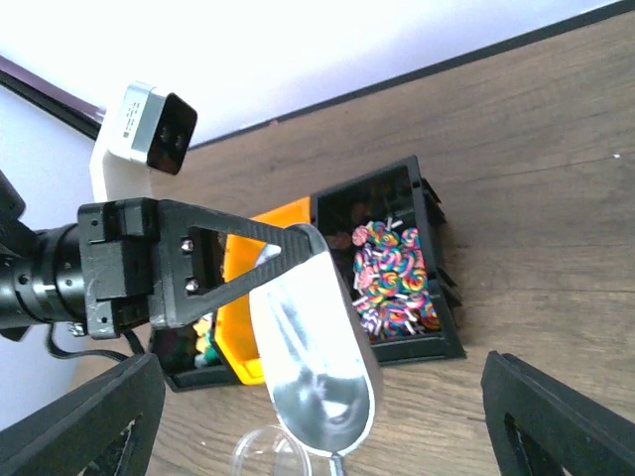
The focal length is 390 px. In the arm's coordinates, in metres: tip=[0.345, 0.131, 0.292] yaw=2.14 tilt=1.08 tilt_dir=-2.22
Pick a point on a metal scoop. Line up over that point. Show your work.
Metal scoop: pixel (322, 374)
Spot straight below the gripper: (517, 438)
Offset right in the picture: about -0.054 m
Offset up in the picture: about 0.020 m
Picture right, in the arm's axes = (cos(yaw), sin(yaw)) = (cos(2.14), sin(2.14)) = (-0.539, 0.842)
Picture up, in the arm's axes = (-sin(yaw), cos(yaw)) = (-0.842, -0.539)
Move = offset right * picture right + offset up * picture up = -0.054 * (-0.539, 0.842) + 0.020 * (-0.842, -0.539) = (0.012, -0.056) m
New position = tip + move = (0.345, 0.131) + (0.012, -0.056) = (0.357, 0.075) m
Length of the move = sqrt(0.012^2 + (-0.056)^2) = 0.057 m
Lined up before the move (within 0.02 m)? 0.057 >= 0.02, so no
